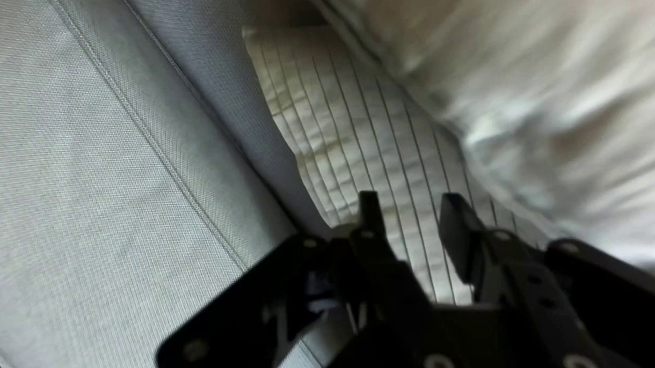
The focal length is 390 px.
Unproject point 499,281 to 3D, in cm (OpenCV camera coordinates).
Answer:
(4.6, 2.6, 10.5)

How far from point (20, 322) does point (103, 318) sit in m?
0.07

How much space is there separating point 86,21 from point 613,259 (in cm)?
34.6

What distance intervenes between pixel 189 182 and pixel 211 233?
0.05m

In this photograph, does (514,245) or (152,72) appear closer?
(514,245)

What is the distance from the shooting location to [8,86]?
0.29 meters

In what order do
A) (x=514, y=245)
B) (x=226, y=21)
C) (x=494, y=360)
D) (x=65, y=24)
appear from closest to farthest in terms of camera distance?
(x=494, y=360) → (x=514, y=245) → (x=65, y=24) → (x=226, y=21)

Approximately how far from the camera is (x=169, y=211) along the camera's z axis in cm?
31.7

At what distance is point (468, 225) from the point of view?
0.14 m

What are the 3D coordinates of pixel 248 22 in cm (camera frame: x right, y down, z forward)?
(-7.2, -14.7, 35.9)

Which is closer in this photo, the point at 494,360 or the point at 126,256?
the point at 494,360

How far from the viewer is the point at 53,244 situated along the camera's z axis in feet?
1.03

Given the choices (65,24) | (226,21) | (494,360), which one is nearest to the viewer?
(494,360)

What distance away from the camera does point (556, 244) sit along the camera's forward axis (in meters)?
0.12

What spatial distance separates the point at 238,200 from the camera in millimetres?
350

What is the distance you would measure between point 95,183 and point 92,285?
0.09 m

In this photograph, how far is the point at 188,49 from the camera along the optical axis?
0.36 metres

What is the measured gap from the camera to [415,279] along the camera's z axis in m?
0.10

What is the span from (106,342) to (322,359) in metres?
0.19

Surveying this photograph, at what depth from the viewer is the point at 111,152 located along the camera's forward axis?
0.30m

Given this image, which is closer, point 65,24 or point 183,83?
point 65,24

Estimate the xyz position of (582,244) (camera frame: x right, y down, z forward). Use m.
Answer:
(0.078, 0.018, 0.119)

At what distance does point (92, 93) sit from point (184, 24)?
0.360 ft
